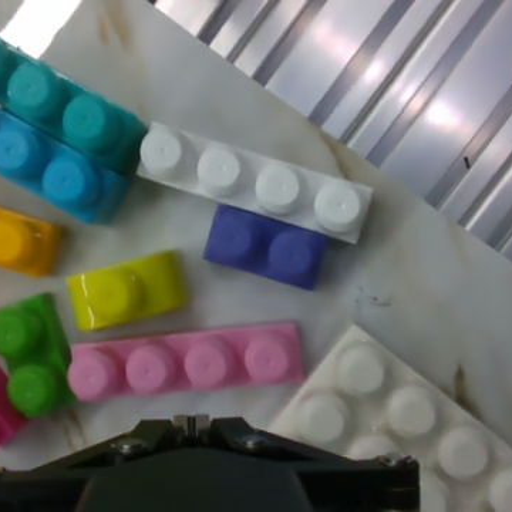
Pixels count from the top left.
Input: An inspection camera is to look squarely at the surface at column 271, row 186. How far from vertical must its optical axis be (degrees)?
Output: 11°.
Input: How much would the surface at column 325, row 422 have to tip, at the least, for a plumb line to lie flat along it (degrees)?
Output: 86°.
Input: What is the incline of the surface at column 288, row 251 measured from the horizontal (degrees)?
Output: 13°.
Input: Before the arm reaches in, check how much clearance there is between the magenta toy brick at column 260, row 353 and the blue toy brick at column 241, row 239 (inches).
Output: 0.8 in.
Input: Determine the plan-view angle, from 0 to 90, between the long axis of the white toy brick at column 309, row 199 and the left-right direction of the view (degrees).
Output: 18°.
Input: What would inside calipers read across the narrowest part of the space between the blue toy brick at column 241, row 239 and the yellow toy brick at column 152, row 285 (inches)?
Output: 0.6 in.
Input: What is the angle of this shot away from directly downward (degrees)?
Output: 1°.
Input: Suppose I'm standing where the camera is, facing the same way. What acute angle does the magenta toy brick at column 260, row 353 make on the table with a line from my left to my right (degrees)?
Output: 6°.
